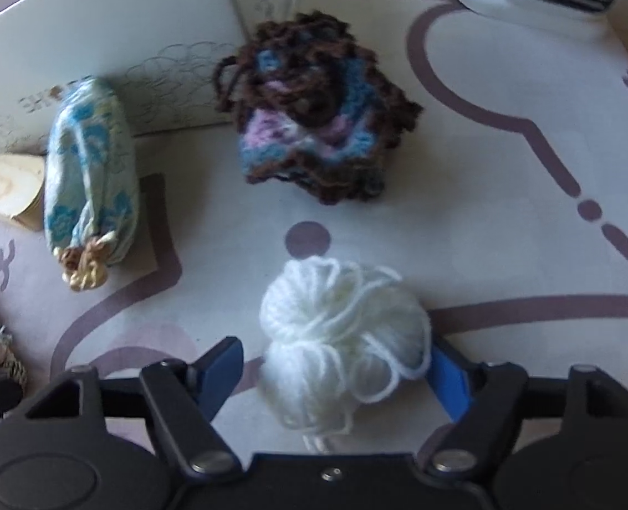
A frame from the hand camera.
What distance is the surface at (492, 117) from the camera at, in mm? Around 195 mm.
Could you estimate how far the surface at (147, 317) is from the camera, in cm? Depth: 18.7 cm.
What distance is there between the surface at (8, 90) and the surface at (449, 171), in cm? I'd say 25.1 cm.
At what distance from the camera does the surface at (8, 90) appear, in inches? Somewhere near 6.9 in.
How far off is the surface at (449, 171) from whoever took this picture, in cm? Its depth is about 18.7 cm.
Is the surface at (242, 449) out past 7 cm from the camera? Yep
